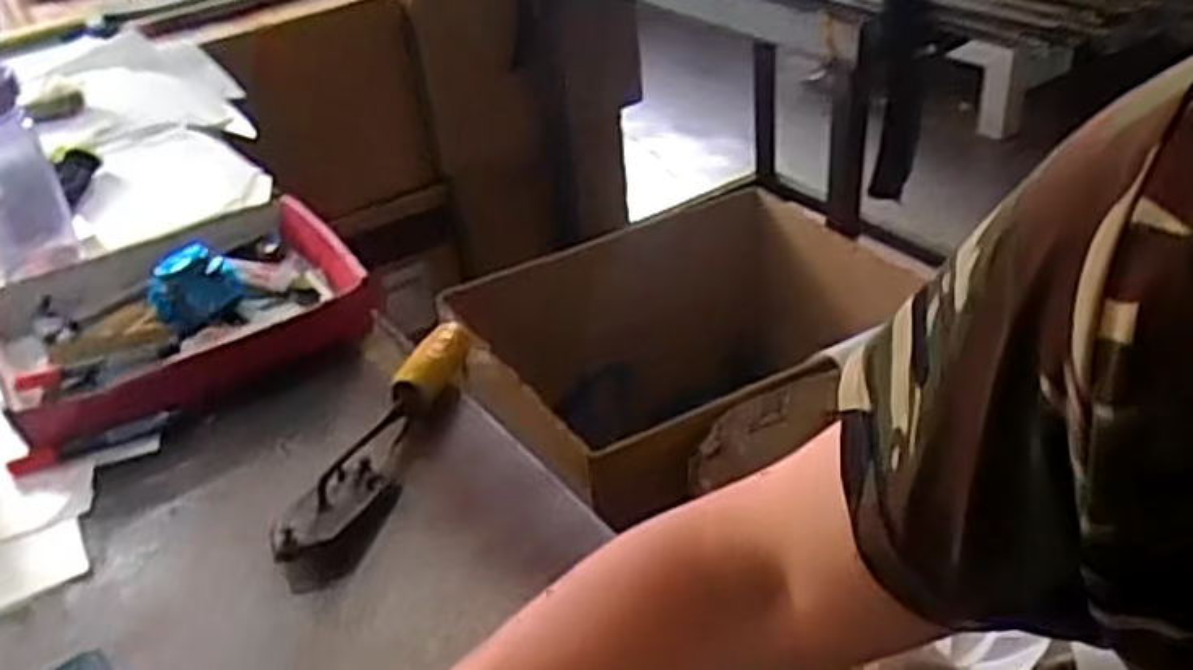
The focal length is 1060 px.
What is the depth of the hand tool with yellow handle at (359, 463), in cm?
81.7
